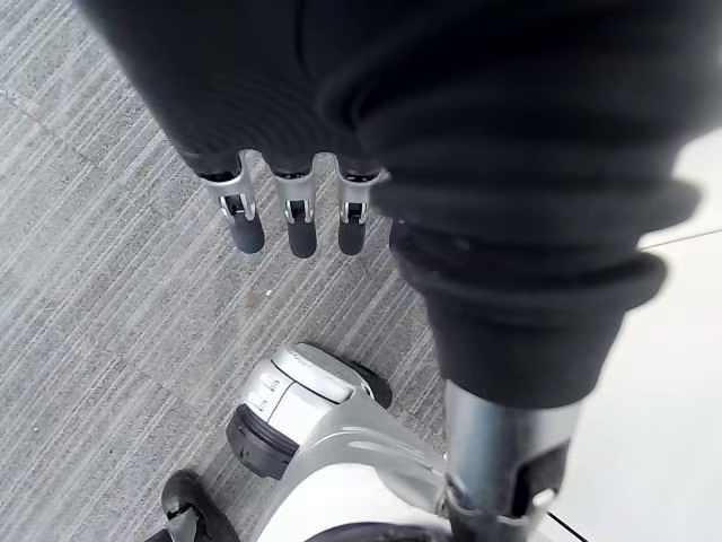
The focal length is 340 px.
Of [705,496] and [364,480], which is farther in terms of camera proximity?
[705,496]

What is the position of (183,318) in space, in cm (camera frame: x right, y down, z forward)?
(-29.8, 6.0, 54.1)

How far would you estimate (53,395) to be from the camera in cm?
51.9

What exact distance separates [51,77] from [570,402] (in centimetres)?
77.6

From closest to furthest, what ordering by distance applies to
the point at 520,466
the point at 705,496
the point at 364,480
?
1. the point at 520,466
2. the point at 364,480
3. the point at 705,496

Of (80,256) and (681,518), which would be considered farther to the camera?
(80,256)

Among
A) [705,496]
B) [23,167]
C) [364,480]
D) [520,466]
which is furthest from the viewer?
[23,167]

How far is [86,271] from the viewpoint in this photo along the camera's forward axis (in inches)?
20.73

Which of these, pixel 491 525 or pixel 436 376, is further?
pixel 436 376

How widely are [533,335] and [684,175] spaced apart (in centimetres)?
45.9

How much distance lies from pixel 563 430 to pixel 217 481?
2.033 feet

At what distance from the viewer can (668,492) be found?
272 mm

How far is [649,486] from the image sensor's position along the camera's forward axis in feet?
0.944

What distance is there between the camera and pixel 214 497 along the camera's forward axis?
54.7 centimetres

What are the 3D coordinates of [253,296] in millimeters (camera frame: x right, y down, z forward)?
(-191, 25, 551)

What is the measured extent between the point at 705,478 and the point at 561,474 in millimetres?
277

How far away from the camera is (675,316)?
379 mm

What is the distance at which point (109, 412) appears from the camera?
52.9 cm

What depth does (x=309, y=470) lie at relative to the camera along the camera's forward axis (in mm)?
165

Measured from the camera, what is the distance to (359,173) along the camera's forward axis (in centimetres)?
13.4

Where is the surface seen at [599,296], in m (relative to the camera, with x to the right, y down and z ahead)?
(0.041, 0.003, 0.062)

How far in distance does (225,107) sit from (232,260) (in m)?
0.518

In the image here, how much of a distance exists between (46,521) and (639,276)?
0.801m
